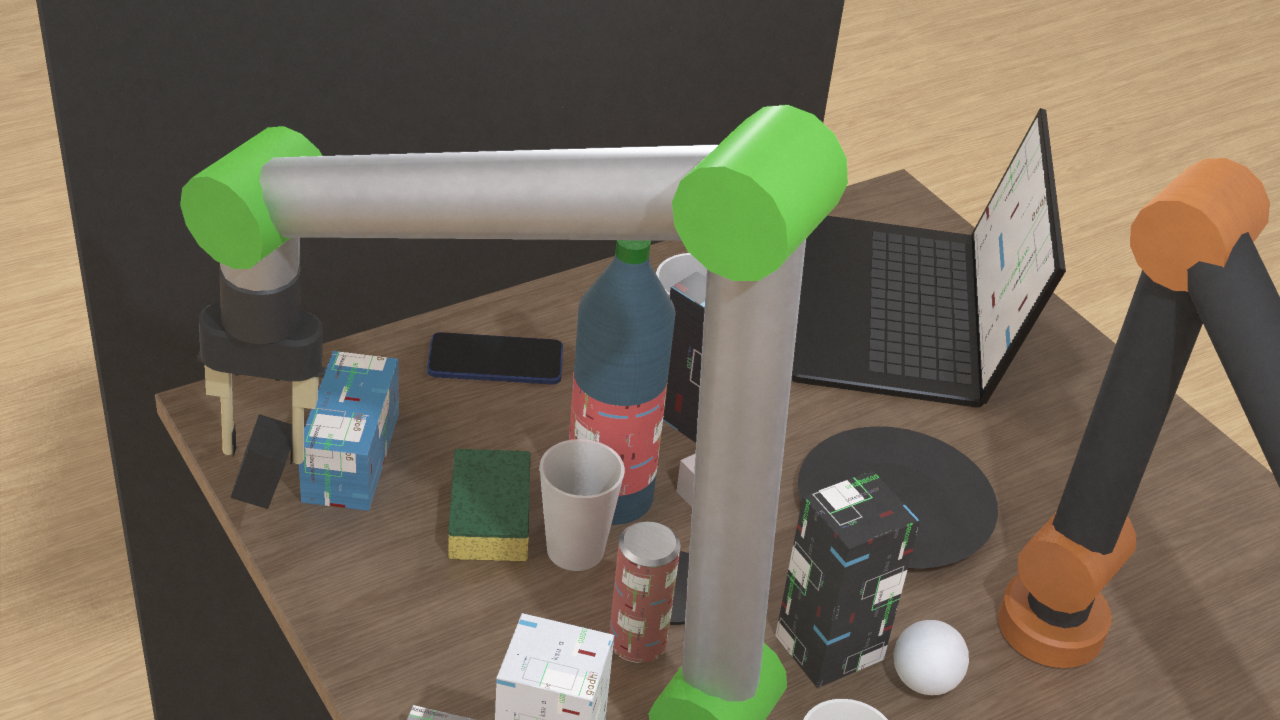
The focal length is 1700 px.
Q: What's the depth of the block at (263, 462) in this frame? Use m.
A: 1.50 m
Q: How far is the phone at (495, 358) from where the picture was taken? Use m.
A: 1.82 m
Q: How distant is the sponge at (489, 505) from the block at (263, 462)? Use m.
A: 0.22 m
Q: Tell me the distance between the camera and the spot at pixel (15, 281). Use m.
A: 3.32 m
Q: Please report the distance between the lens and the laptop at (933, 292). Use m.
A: 1.97 m
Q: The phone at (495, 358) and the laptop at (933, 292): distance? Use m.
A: 0.52 m
